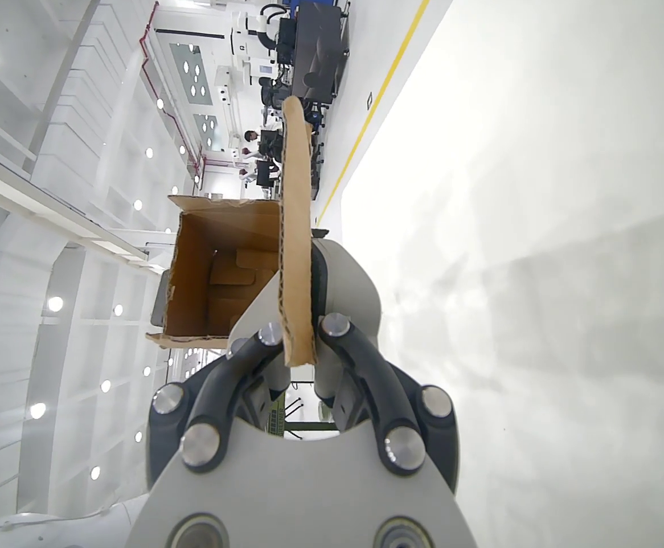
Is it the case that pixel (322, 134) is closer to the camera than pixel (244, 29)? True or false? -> false
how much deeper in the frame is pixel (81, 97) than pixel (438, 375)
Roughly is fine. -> 10 ft
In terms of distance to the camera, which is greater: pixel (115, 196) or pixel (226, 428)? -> pixel (115, 196)
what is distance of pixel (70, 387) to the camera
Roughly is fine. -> 12 ft
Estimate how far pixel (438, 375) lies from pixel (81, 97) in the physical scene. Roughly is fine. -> 18 ft
